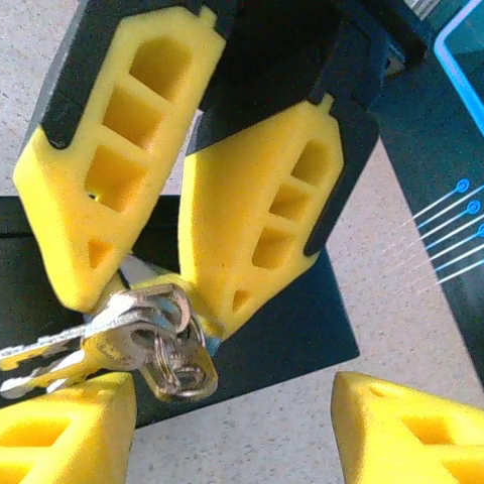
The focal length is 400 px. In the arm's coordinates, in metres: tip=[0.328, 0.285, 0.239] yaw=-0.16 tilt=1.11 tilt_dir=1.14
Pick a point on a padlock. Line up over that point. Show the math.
Padlock: pixel (194, 366)
Where the gripper would land: (72, 466)
Error right in the picture ≈ -0.015 m (as if seen from straight overhead; perspective puts the point's pixel right of the landing spot)
Error up in the picture ≈ 0.001 m
Picture right, in the arm's axes = (cos(yaw), sin(yaw)) = (cos(-0.16), sin(-0.16)) = (0.987, -0.159)
Picture up, in the arm's axes = (-sin(yaw), cos(yaw)) = (0.159, 0.987)
Move = error right · picture right + error up · picture up = -0.015 · (0.987, -0.159) + 0.001 · (0.159, 0.987) = (-0.015, 0.003) m
Goal = tip + move = (0.328, 0.285) + (-0.015, 0.003) = (0.313, 0.288) m
Distance to move = √((-0.015)² + 0.003²) = 0.015 m
Lined up before moving (within 0.02 m)? 0.015 < 0.02, so yes
